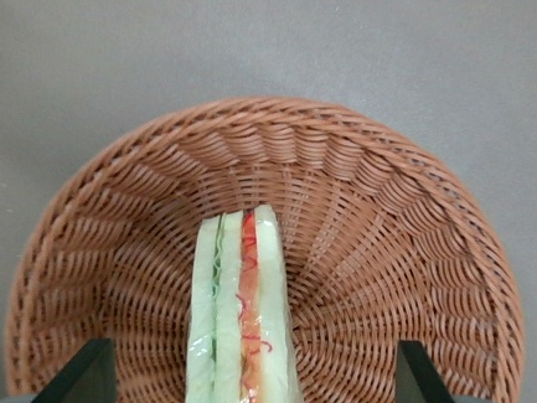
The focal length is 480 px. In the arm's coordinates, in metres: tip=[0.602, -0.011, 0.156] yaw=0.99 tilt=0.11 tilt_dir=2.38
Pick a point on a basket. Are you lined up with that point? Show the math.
Basket: at (394, 256)
Going straight down, the gripper lands at: (267, 284)
Error right in the image: about 0.079 m
Error up in the image: about 0.003 m
Image right, in the arm's axes = (cos(yaw), sin(yaw)) = (cos(0.99), sin(0.99)) = (0.549, 0.836)
Image up, in the arm's axes = (-sin(yaw), cos(yaw)) = (-0.836, 0.549)
Move = error right * image right + error up * image up = 0.079 * (0.549, 0.836) + 0.003 * (-0.836, 0.549) = (0.041, 0.068) m
Target = tip + move = (0.602, -0.011) + (0.041, 0.068) = (0.643, 0.057) m
Length of the move = sqrt(0.041^2 + 0.068^2) = 0.079 m
Lined up (within 0.02 m)? 0.079 >= 0.02, so no
